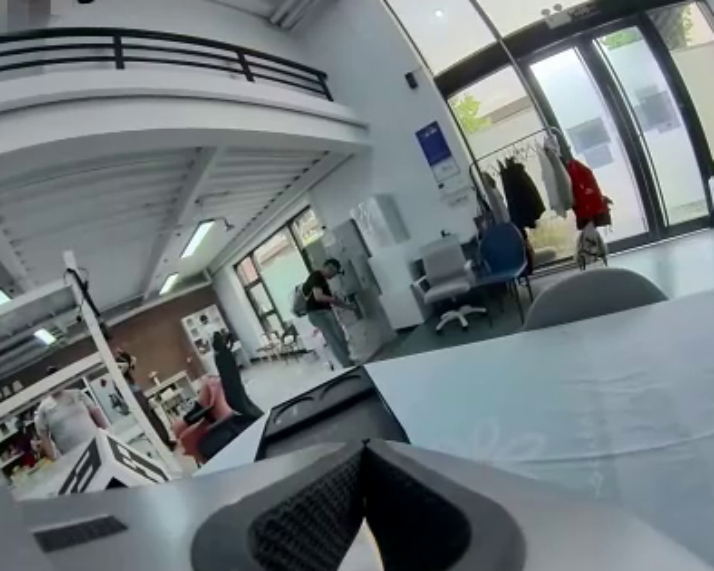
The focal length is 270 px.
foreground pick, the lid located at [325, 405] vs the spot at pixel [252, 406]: The lid located at [325, 405].
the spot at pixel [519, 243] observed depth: 2.21 m.
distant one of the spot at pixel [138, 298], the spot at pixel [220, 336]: The spot at pixel [138, 298].
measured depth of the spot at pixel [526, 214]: 2.53 m.
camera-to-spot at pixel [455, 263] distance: 2.68 m.
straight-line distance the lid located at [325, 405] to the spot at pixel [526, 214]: 2.93 m.
